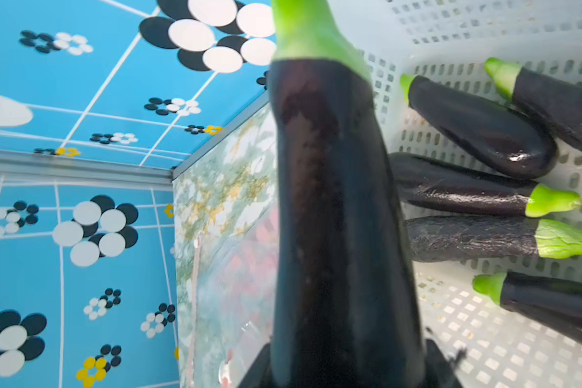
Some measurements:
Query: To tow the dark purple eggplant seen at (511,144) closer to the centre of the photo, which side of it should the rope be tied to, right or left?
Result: left
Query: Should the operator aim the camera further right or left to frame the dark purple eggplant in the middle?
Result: right
